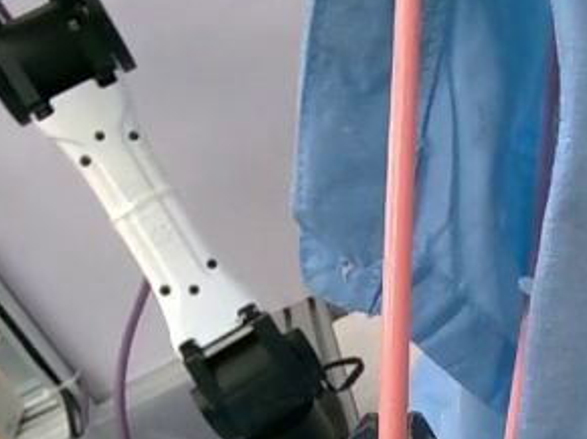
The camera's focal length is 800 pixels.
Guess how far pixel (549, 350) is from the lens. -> 5.2 in
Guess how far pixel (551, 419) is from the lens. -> 5.1 in
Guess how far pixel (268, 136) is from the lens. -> 33.0 in
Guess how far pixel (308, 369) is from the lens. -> 22.1 in
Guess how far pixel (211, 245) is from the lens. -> 34.4 in
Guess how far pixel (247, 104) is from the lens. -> 32.5 in
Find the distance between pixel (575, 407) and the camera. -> 5.2 in
